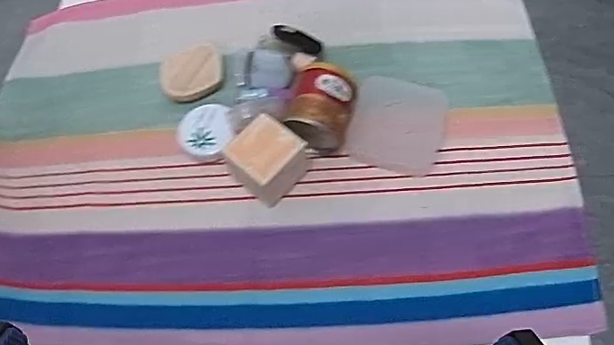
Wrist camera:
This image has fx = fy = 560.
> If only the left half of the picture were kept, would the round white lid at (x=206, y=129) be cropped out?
no
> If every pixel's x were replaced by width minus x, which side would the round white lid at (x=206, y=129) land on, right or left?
right
